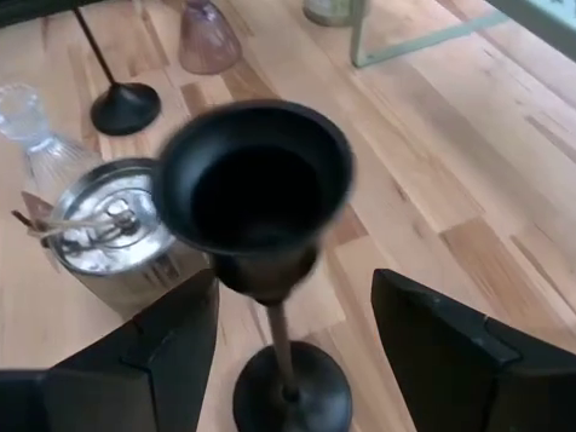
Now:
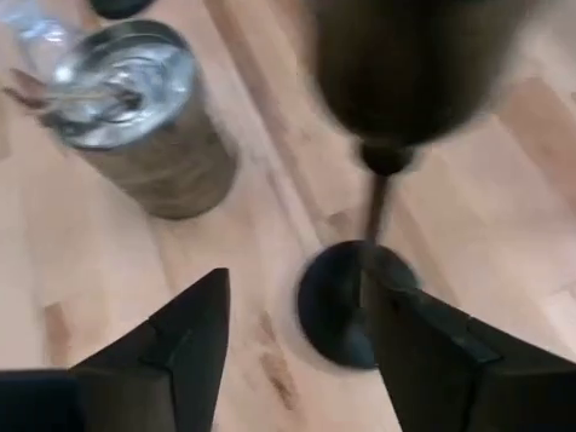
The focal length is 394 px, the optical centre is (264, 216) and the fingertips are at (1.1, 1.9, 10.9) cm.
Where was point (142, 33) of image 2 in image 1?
[141, 167]
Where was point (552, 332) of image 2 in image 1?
out of view
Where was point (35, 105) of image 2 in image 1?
[39, 228]
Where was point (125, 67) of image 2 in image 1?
[124, 196]
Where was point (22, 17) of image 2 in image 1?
[34, 136]
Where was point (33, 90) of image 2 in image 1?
[39, 213]
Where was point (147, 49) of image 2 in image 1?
[143, 181]
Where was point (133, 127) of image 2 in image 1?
[127, 254]
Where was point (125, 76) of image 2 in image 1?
[123, 205]
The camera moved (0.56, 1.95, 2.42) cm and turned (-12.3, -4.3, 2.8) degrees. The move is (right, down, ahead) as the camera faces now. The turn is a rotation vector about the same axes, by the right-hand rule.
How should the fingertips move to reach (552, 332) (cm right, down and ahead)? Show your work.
Same point in image 1: out of view, so can't triangulate
Depth by eye ≈ 19.7 cm
Right of the camera ≈ 14.6 cm
Down from the camera ≈ 5.9 cm
Offset = (right, down, depth) − fingertips = (14.6, 5.9, 19.7) − (1.1, 1.9, 10.9) = (13.5, 4.0, 8.8) cm
Between the fingers? no
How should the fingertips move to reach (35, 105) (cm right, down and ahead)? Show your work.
Same point in image 1: (39, 228)
Lens distortion: small
With the camera's turn undone = (39, 228) rotated by (12.3, 4.3, -2.8) degrees = (73, 154)
Parallax in y = 154 − 105 = 49 px
Pixels from centre = 154 − 216 = -62 px
Depth = (focal length × move down − pixels from centre × move ahead) / parallax = (394 × 1.95 − (-62) × 2.42) / 49 = (768.3 − (-150.04)) / 49 = 918.34 / 49 = 18.7 cm
Right of the camera = (x − centre x) × depth / focal length = (35 − 264) × 18.7 / 394 = -10.9 cm
Down from the camera = (y − centre y) × depth / focal length = (105 − 216) × 18.7 / 394 = -5.3 cm
Offset = (right, down, depth) − fingertips = (-10.9, -5.3, 18.7) − (1.1, 1.9, 10.9) = (-12.0, -7.2, 7.8) cm
Between the fingers? no
